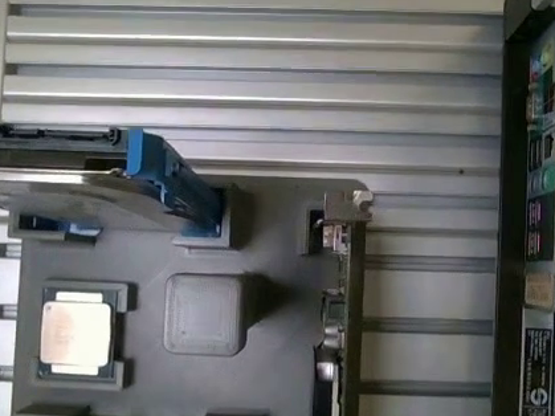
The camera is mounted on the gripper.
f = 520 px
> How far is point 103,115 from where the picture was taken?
14.0in
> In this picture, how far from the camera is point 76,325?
12.4in
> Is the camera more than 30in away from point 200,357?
No
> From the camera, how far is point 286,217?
13.0in
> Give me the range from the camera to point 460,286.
12.7in
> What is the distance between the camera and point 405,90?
13.5in
